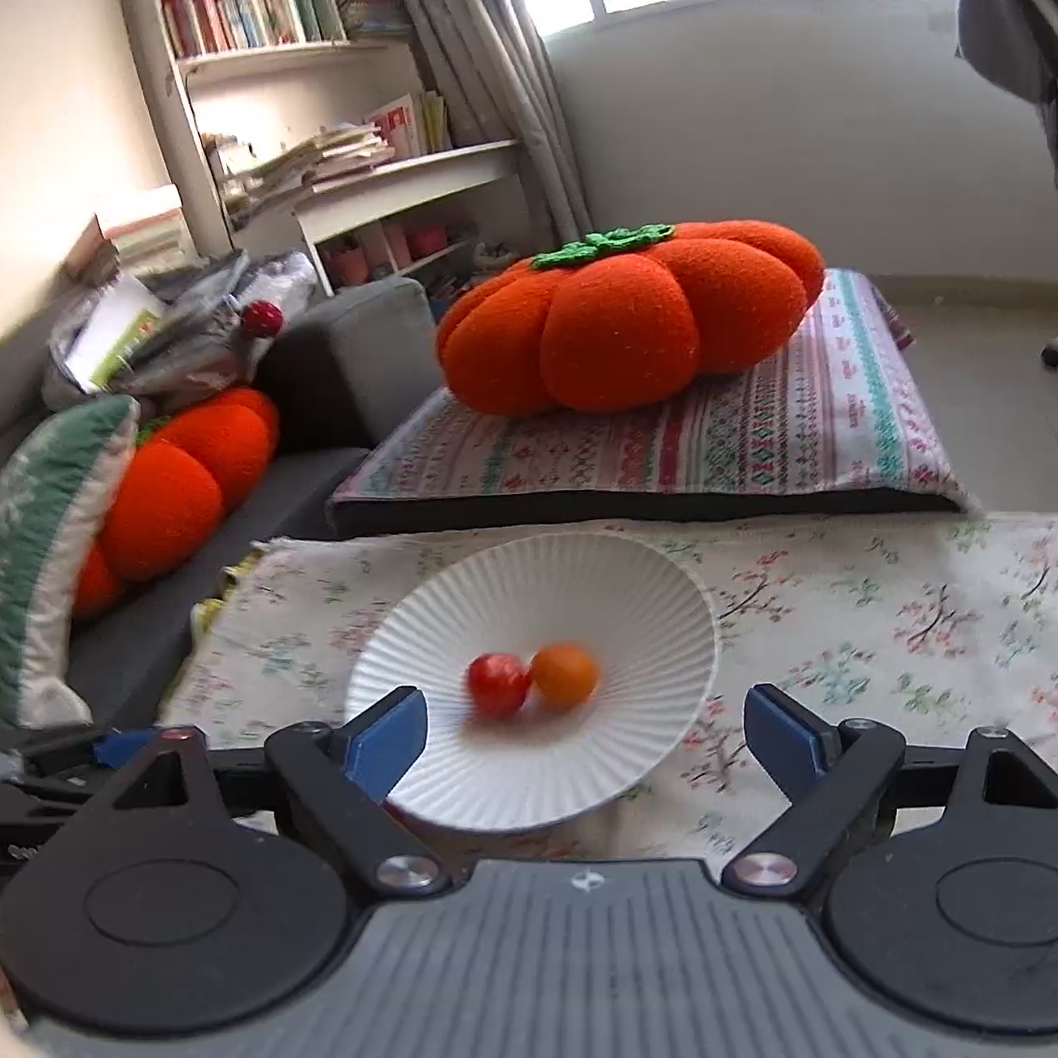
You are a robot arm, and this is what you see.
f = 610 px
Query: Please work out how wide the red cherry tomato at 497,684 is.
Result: approximately 3.6 centimetres
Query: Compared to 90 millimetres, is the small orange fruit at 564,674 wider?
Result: no
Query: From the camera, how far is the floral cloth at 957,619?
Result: approximately 31.3 centimetres
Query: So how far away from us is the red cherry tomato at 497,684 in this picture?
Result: approximately 32.1 centimetres
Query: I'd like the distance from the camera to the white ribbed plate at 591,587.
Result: approximately 38.3 centimetres
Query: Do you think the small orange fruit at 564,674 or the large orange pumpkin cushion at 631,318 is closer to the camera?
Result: the small orange fruit
